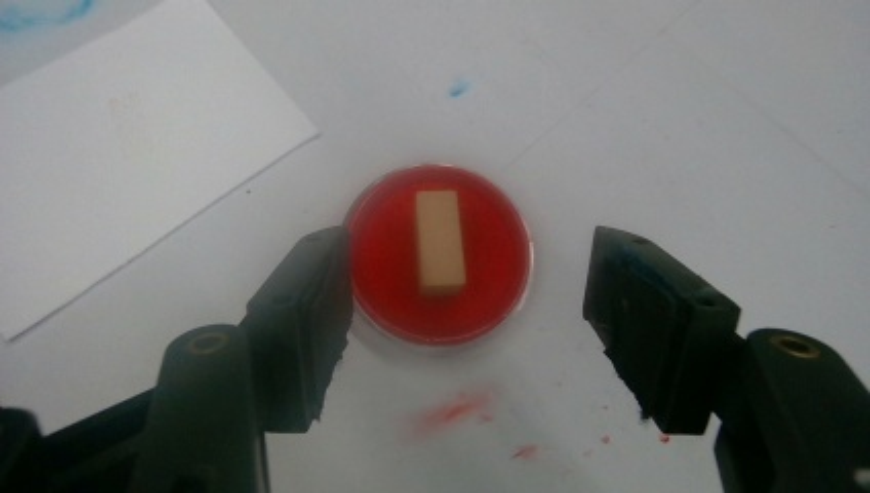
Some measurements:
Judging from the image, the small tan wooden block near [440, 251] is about 3.7cm long.
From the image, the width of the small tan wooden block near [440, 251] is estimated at 1.6cm.
